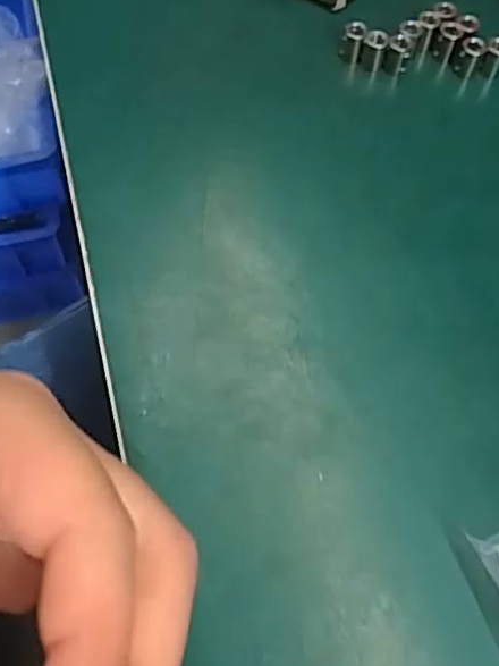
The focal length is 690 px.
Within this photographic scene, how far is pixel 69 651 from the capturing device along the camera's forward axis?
0.13 metres

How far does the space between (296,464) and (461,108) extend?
0.17 meters

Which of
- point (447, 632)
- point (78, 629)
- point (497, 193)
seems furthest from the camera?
point (497, 193)

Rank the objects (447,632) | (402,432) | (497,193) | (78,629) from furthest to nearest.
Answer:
(497,193)
(402,432)
(447,632)
(78,629)

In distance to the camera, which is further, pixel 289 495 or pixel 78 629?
pixel 289 495

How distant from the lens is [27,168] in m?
0.77

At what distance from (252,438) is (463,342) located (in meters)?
0.08

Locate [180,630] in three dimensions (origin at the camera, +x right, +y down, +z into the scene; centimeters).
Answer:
(-1.4, 5.8, 15.3)

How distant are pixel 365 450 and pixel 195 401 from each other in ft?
0.18

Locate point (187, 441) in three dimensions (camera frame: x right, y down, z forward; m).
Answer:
(-0.018, 0.031, 0.219)

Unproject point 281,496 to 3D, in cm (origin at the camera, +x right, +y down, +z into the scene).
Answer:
(1.0, 4.5, 21.2)

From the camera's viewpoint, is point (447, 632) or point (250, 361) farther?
point (250, 361)

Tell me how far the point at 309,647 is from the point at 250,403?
66 mm

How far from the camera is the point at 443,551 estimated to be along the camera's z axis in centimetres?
20.5

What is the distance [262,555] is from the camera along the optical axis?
0.679 feet

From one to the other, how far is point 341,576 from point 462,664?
3.6 centimetres

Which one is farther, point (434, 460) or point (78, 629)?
point (434, 460)

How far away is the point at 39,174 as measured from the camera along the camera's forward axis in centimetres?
77.8

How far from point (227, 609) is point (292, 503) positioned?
0.03 metres

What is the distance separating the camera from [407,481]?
21.3 cm

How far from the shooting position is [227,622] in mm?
200

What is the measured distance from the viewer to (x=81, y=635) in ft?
0.42

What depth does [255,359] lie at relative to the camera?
8.94 inches
